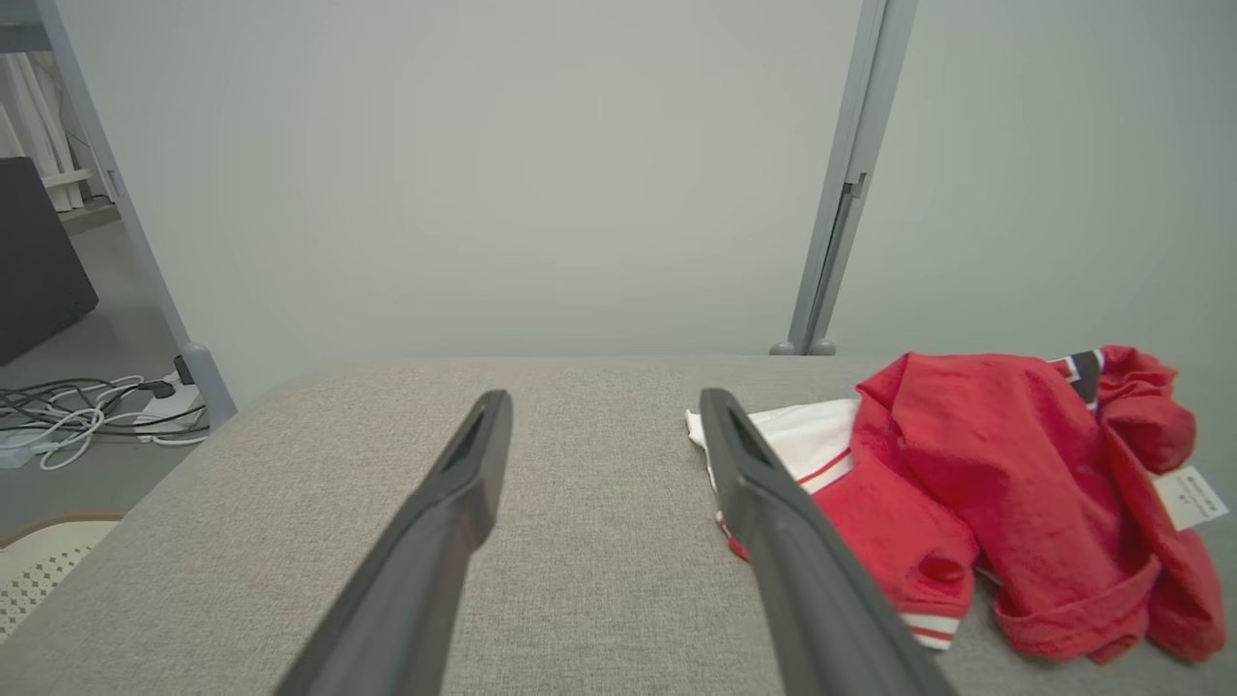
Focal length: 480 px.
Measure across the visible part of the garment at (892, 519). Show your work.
True size ~ 15.3 cm
Edges: (805, 405), (965, 613)
Apparent size = sqrt((965 - 805)**2 + (613 - 405)**2) = 262 px
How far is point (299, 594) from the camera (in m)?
0.241
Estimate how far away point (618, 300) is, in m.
0.736
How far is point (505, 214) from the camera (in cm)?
66.0
